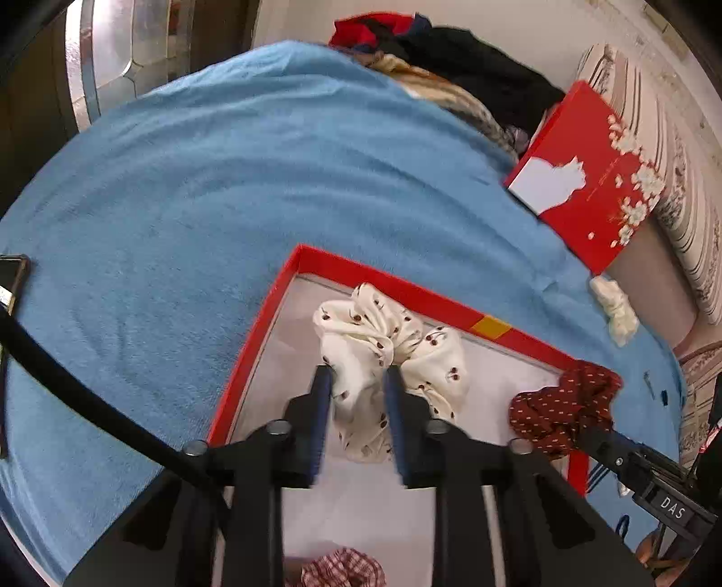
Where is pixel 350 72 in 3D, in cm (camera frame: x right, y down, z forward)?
(-1.3, -34.8, 31.3)

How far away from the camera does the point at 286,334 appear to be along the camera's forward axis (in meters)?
0.149

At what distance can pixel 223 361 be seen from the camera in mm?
132

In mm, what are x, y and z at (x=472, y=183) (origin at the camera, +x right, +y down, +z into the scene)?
(140, -149, 301)

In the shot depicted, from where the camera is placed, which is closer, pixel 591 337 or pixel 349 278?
pixel 349 278

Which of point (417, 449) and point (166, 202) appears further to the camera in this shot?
point (166, 202)

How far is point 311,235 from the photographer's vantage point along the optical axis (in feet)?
0.613

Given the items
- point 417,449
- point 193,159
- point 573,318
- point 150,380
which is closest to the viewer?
point 417,449

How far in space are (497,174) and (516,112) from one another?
221 millimetres

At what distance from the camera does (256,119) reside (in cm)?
23.8

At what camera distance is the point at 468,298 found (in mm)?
207

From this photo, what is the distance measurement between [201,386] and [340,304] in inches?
3.34

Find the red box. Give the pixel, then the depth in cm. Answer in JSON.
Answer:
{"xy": [252, 342], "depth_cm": 12.3}

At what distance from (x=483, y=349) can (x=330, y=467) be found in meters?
0.131

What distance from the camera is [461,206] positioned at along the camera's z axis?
0.261 m

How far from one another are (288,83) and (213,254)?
0.954 ft

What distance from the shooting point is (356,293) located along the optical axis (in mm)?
148

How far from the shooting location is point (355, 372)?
0.112 m
